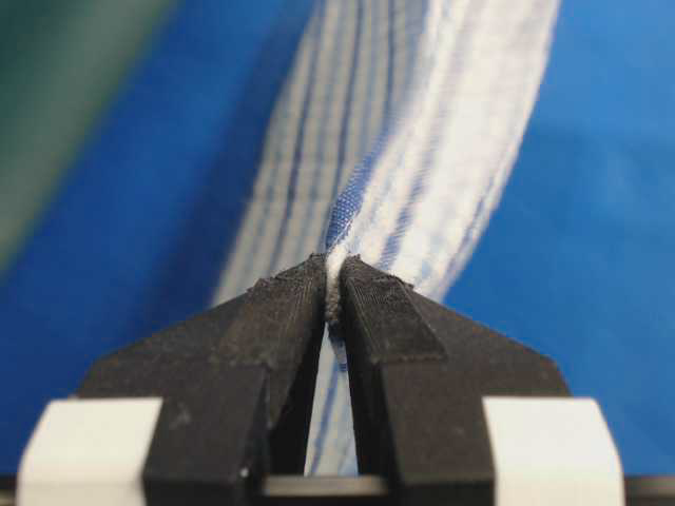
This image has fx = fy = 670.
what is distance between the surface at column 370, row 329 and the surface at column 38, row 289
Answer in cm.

32

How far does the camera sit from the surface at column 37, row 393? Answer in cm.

34

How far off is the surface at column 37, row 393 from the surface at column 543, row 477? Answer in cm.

32

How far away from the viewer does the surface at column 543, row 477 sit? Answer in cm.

7

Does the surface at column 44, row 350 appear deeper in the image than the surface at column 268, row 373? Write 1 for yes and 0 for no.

1

